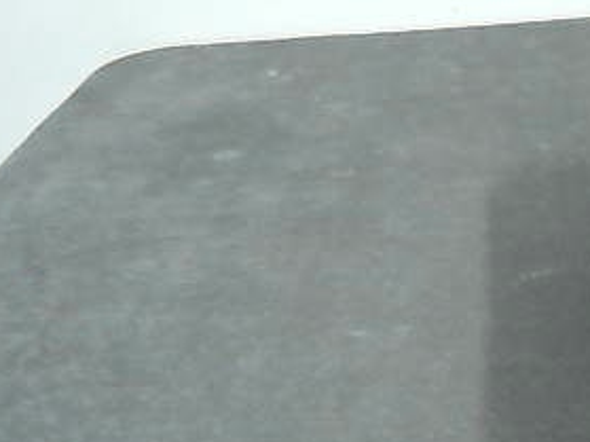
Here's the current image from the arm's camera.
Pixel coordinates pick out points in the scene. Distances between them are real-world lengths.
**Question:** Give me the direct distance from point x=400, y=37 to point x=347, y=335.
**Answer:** roughly 39.4 centimeters

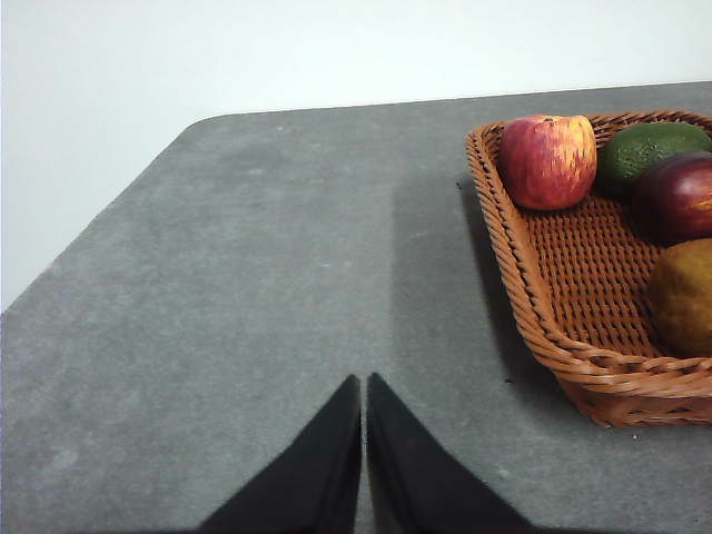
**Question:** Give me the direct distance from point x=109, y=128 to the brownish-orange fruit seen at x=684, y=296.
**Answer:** roughly 73.8 centimeters

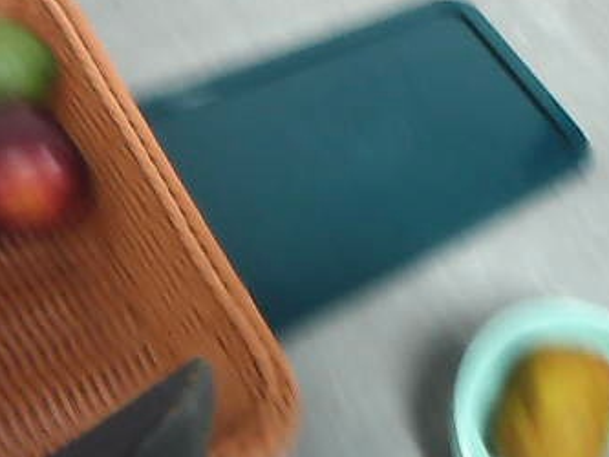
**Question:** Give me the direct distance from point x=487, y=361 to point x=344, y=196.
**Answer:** roughly 12.3 centimeters

